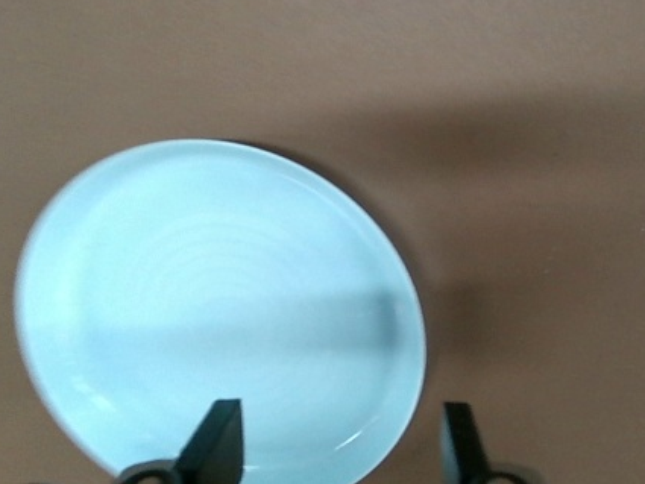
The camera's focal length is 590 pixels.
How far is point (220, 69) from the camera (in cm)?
24.7
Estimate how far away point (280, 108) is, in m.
0.249
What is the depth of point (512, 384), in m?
0.275
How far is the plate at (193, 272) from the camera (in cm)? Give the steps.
Physical span ≈ 19.1 cm
Opposite edges: (21, 255), (420, 388)
Span in pixels = sqrt((420 - 21)^2 + (388 - 255)^2) = 421 px
Depth = focal length * physical span / span in pixels = 590 * 19.1 / 421 = 26.8 cm
